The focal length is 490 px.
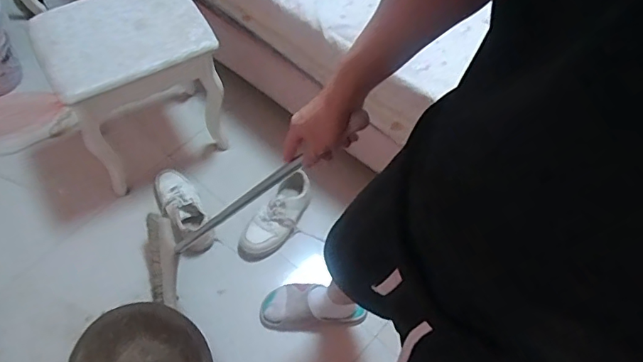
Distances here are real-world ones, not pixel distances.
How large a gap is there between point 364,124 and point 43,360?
1226 mm

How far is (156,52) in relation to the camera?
1.111 m

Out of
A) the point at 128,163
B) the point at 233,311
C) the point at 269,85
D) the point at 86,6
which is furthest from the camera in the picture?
the point at 269,85

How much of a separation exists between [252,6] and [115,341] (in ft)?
2.983

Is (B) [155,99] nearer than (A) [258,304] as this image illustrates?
No

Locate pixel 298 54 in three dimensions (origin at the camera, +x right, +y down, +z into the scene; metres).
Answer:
(-0.065, -0.342, 1.371)

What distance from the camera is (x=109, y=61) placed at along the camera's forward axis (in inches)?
42.79

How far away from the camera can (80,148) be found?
157.8 centimetres

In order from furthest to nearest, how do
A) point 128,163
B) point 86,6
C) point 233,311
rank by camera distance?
1. point 128,163
2. point 233,311
3. point 86,6

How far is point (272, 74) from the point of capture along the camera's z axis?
164.2cm

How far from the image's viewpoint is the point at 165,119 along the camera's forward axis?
1.545 metres

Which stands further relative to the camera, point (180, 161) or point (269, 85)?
point (269, 85)

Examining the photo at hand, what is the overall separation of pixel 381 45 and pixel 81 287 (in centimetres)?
126.6

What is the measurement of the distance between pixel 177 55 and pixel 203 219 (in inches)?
16.91

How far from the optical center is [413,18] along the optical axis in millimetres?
491

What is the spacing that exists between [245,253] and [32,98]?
0.873 meters

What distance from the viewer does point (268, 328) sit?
1.255 m

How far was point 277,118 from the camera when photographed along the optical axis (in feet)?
5.449

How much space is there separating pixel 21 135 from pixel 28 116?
0.063 meters

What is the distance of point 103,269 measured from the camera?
142.8 cm

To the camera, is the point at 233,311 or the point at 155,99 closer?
the point at 233,311

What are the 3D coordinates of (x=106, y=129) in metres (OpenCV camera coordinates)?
(-0.636, -0.151, 1.417)

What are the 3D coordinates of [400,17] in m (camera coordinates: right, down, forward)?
(0.073, -0.154, 0.492)
